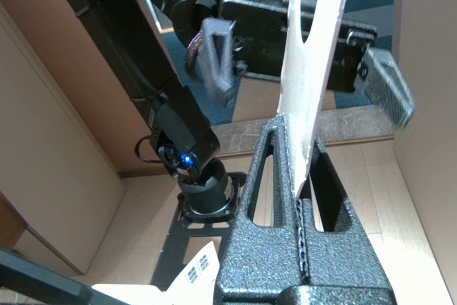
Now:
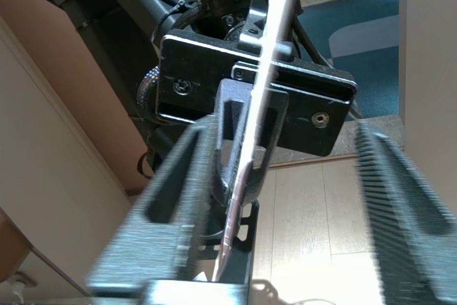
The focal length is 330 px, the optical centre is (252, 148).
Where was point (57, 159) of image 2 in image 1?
[51, 140]
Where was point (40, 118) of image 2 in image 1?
[35, 98]
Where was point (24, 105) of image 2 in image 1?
[19, 84]
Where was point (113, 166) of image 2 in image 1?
[107, 148]
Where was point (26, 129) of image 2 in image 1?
[21, 108]
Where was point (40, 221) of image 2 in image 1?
[35, 200]
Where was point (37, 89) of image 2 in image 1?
[32, 68]
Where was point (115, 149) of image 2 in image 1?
[109, 131]
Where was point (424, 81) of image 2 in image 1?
[416, 72]
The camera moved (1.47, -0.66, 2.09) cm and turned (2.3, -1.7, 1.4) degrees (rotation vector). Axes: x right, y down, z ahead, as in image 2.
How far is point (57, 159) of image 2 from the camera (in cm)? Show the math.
In image 1: (51, 140)
Lens distortion: small
With the camera's turn undone = (51, 140) rotated by (-2.3, 1.7, -1.4) degrees = (64, 158)
Disparity in x = 64 - 57 = 7 px, too small to triangulate
Estimated depth ≈ 110.6 cm
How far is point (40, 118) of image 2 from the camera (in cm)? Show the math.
In image 1: (35, 98)
Lens distortion: small
With the camera's turn undone = (35, 98) rotated by (-2.3, 1.7, -1.4) degrees = (49, 117)
Disparity in x = 49 - 40 = 9 px, too small to triangulate
Estimated depth ≈ 106.7 cm
